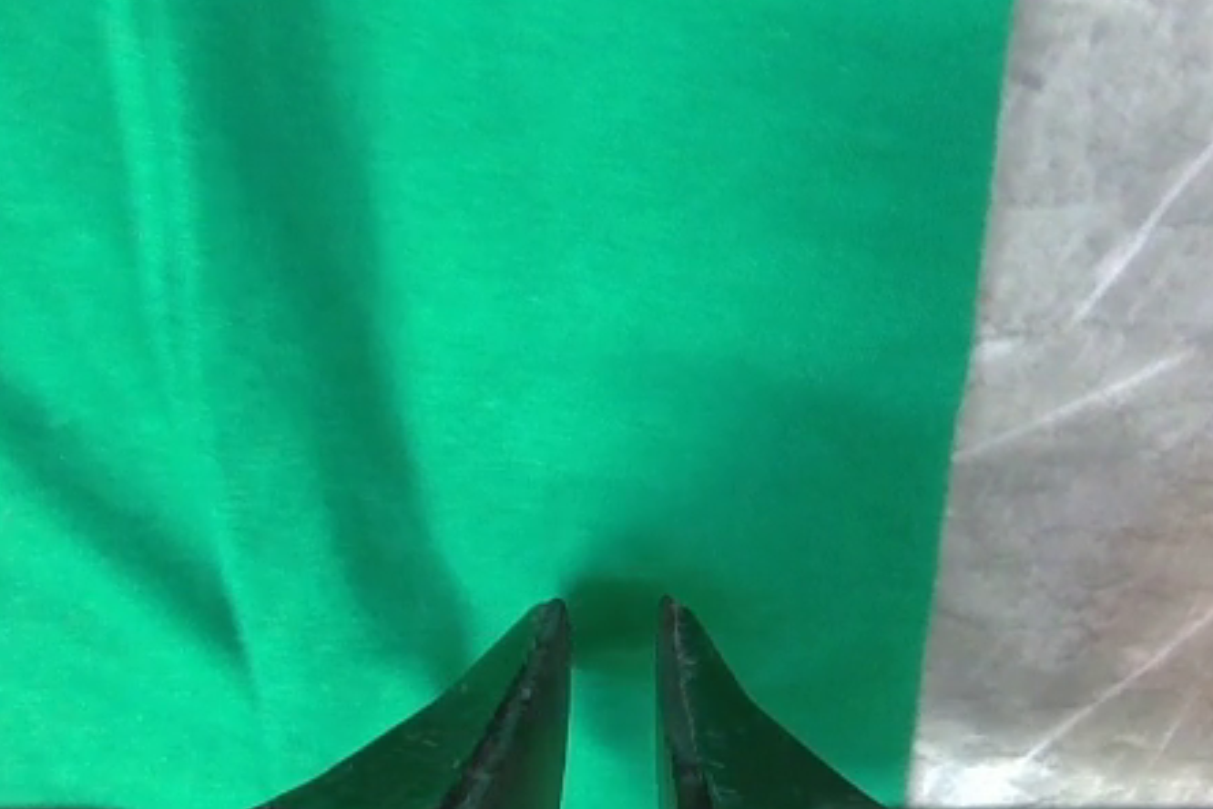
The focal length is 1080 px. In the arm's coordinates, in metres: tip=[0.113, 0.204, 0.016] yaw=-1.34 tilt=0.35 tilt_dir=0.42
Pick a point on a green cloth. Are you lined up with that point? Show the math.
Green cloth: pixel (301, 261)
Where the gripper would land: (613, 611)
Gap right in the picture ≈ -0.037 m
Gap up in the picture ≈ 0.051 m
Picture right, in the arm's axes = (cos(yaw), sin(yaw)) = (cos(-1.34), sin(-1.34)) = (0.229, -0.973)
Picture up, in the arm's axes = (-sin(yaw), cos(yaw)) = (0.973, 0.229)
Move = gap right × picture right + gap up × picture up = -0.037 × (0.229, -0.973) + 0.051 × (0.973, 0.229) = (0.041, 0.048) m
Goal = tip + move = (0.113, 0.204) + (0.041, 0.048) = (0.154, 0.252) m
Distance to move = √(0.041² + 0.048²) = 0.063 m
Lined up (within 0.02 m)? 0.063 ≥ 0.02, so no
